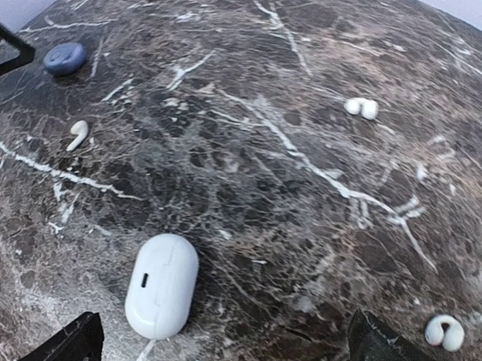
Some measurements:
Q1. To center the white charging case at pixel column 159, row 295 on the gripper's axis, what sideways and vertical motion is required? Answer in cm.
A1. left: 3.8, down: 3.8

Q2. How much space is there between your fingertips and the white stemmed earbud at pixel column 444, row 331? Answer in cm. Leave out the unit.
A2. 15.3

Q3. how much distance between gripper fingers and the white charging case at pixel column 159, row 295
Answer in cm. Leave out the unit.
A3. 7.5

